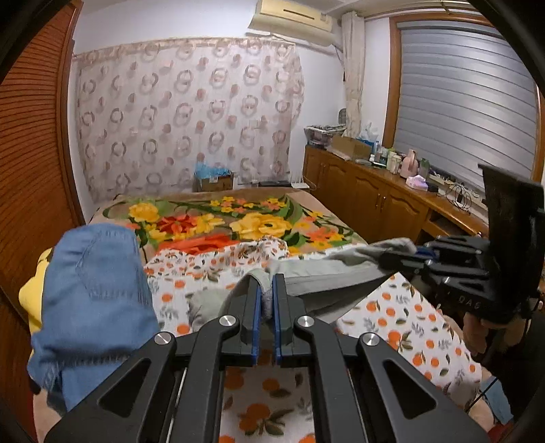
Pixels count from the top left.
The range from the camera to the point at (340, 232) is 108.5 centimeters.
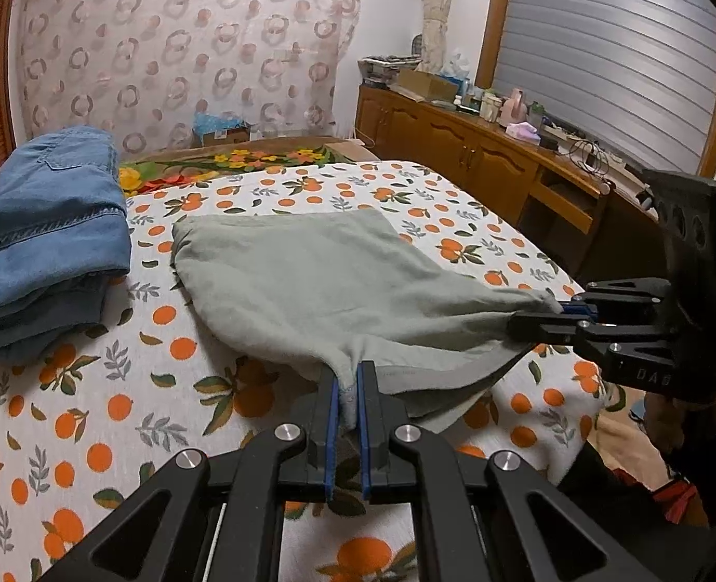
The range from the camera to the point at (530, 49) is 130.1 centimeters.
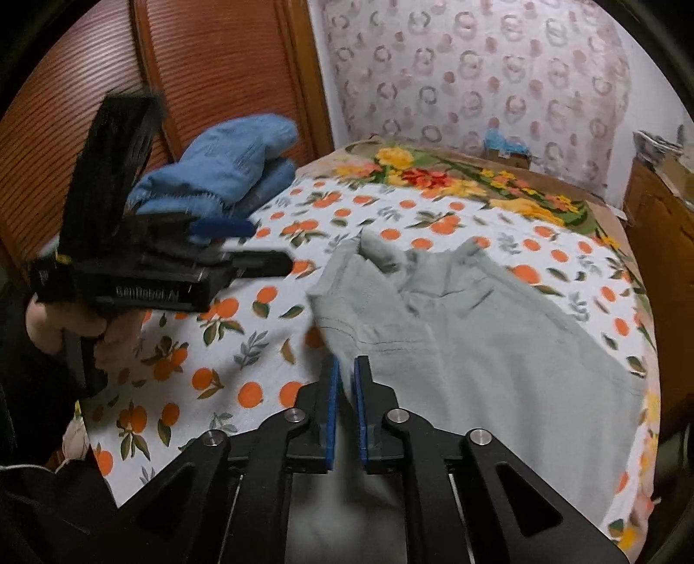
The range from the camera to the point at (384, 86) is 161.0 centimeters.
